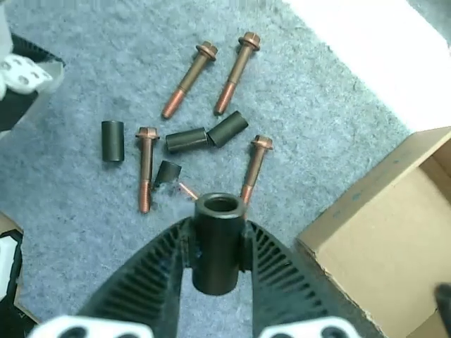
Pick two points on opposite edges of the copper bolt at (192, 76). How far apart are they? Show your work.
Real size ≈ 6.9 cm
Edge pixels: (173, 115), (210, 43)
Size in the image = √((210 − 173)² + (115 − 43)²) = 81 px
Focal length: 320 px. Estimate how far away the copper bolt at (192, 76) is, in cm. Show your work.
Depth = focal length × real size / size in the image = 320 × 6.9 / 81 = 27.3 cm
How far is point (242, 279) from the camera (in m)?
0.287
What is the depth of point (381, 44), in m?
0.296
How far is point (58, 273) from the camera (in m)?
0.273
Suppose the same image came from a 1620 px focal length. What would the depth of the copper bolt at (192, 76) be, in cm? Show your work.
Depth = focal length × real size / size in the image = 1620 × 6.9 / 81 = 138.0 cm
